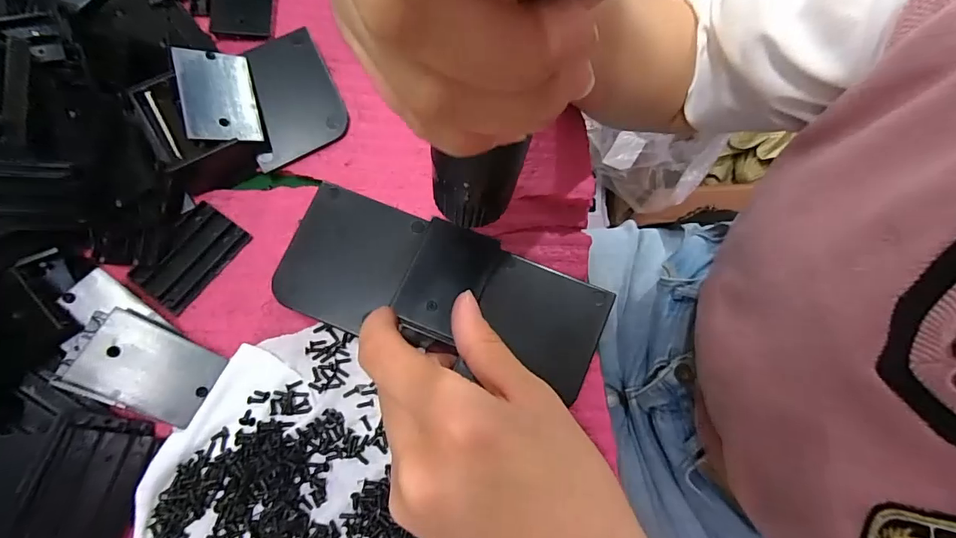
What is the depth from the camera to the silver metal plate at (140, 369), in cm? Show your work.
Opposite edges: (68, 341), (209, 392)
True span across the line of sight ≈ 7.0 cm
Apparent span = √((209 − 68)² + (392 − 341)²) = 150 px
Focal length ≈ 460 px
Depth = focal length × true span ÷ apparent span = 460 × 7.0 ÷ 150 = 21.5 cm
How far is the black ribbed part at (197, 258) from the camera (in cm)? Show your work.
Opposite edges: (227, 217), (150, 299)
True span across the line of sight ≈ 6.0 cm
Apparent span = √((227 − 150)² + (299 − 217)²) = 112 px
Depth = focal length × true span ÷ apparent span = 460 × 6.0 ÷ 112 = 24.6 cm
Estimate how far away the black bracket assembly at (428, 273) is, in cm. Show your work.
Opposite edges: (290, 240), (598, 342)
True span across the line of sight ≈ 15.9 cm
Apparent span = √((598 − 290)² + (342 − 240)²) = 324 px
Depth = focal length × true span ÷ apparent span = 460 × 15.9 ÷ 324 = 22.6 cm
